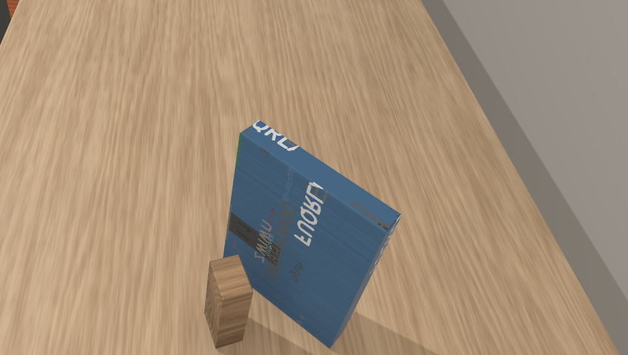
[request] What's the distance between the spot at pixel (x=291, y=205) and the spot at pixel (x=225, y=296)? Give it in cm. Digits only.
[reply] 6.4
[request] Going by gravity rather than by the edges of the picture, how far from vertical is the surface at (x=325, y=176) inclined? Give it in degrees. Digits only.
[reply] 90
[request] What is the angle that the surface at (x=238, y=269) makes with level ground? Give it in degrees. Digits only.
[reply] 0
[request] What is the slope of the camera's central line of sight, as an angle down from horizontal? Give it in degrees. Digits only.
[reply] 45
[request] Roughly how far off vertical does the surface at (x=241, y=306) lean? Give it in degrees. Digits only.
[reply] 0
